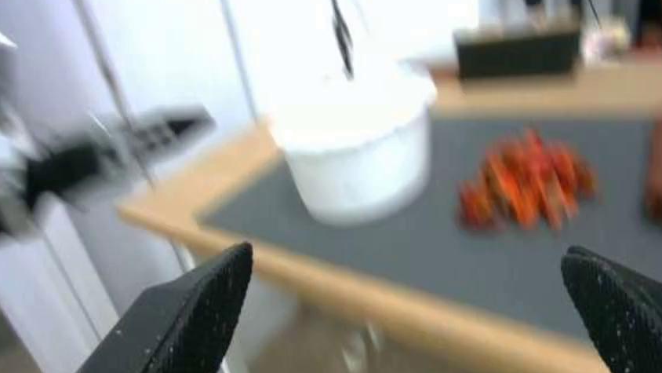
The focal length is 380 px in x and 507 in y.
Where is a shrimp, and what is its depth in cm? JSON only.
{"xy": [525, 181], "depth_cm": 44.9}
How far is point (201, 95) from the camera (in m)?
1.213
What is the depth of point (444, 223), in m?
0.446
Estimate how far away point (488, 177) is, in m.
0.460
